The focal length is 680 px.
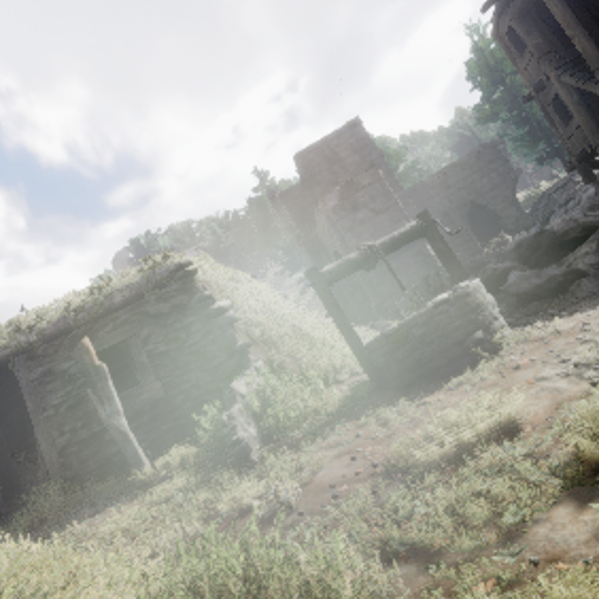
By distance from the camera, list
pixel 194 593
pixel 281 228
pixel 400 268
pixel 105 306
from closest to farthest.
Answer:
pixel 194 593
pixel 105 306
pixel 400 268
pixel 281 228

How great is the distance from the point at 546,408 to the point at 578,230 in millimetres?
6645

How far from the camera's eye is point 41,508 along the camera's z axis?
10275 mm

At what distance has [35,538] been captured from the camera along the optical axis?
30.8 feet

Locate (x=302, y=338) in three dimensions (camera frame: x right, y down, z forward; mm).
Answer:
(35, 714, 13315)

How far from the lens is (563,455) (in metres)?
5.22

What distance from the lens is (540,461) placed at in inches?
205

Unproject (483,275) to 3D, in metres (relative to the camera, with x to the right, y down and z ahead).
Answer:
(3.27, -0.49, 12.34)

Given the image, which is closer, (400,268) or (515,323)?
(515,323)

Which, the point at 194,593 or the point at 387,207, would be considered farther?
the point at 387,207

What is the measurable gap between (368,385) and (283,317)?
4414 mm

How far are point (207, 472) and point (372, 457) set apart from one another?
249 cm

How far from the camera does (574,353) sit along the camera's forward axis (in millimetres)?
7478

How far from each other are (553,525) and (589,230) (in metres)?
8.58

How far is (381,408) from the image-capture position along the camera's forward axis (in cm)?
807

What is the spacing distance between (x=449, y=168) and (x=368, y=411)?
98.4ft

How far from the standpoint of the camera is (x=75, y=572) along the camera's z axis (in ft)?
15.2

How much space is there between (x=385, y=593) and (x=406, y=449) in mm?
2079

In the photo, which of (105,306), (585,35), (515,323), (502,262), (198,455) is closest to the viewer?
(198,455)

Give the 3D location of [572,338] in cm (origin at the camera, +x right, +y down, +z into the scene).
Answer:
(315, 42, 810)

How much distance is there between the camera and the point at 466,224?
3586 cm

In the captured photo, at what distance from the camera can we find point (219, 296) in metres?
12.0

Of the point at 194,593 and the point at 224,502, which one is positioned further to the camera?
the point at 224,502
